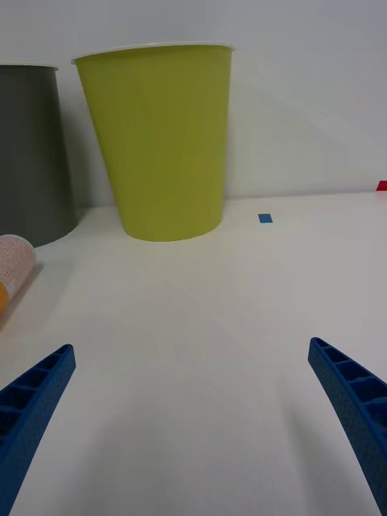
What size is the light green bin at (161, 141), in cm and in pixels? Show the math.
Physical size ≈ 23.0 cm
Edges: (152, 45), (156, 241)
Size in pixels = sqrt((156 - 152)^2 + (241 - 45)^2) = 196 px
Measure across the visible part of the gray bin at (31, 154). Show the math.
Physical size ≈ 23.0 cm
Edges: (39, 66), (39, 245)
Size in pixels = 245 - 66 = 179 px
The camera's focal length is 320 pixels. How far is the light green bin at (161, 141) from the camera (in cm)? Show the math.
Depth = focal length * physical size / size in pixels = 320 * 23.0 / 196 = 37.6 cm
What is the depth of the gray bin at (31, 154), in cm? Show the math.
Depth = focal length * physical size / size in pixels = 320 * 23.0 / 179 = 41.1 cm
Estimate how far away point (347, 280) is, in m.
0.332
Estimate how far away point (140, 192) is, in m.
0.409
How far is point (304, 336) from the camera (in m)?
0.264
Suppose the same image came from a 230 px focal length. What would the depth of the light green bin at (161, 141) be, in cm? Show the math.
Depth = focal length * physical size / size in pixels = 230 * 23.0 / 196 = 27.0 cm
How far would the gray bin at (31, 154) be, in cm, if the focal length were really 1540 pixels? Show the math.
Depth = focal length * physical size / size in pixels = 1540 * 23.0 / 179 = 197.9 cm
